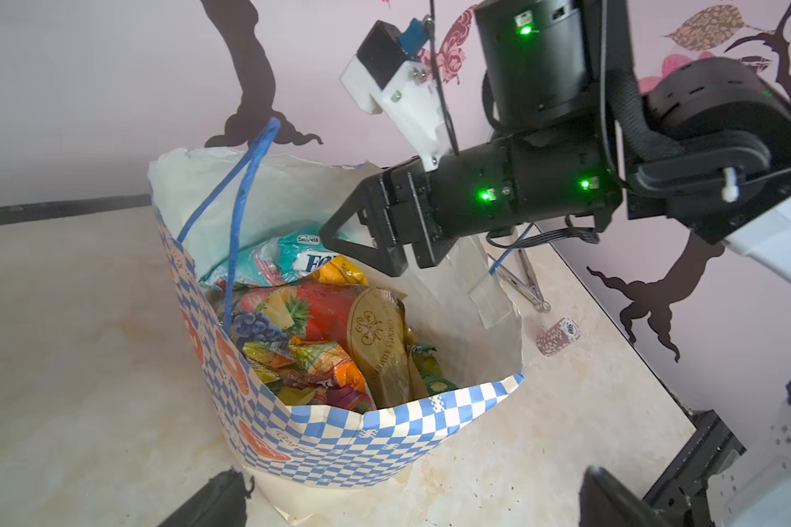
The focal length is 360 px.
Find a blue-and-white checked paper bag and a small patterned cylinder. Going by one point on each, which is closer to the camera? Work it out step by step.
Blue-and-white checked paper bag: at (323, 445), depth ≈ 23.9 cm
Small patterned cylinder: at (561, 335), depth ≈ 61.6 cm
Depths: 23.9 < 61.6
Closer to the camera: blue-and-white checked paper bag
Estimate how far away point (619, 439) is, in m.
0.609
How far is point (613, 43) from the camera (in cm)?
17.6
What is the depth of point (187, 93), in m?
0.504
